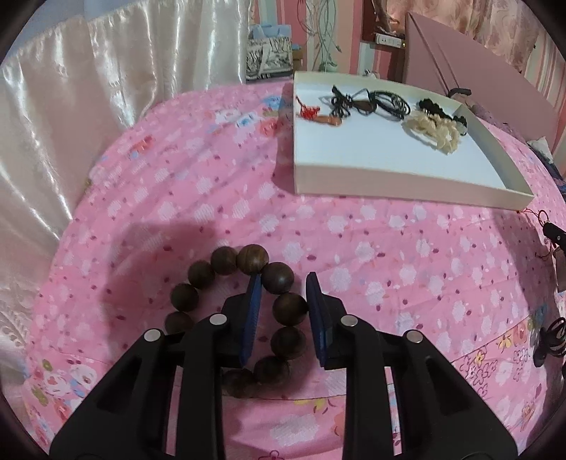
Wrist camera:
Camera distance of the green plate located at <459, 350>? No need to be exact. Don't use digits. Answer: Not in frame.
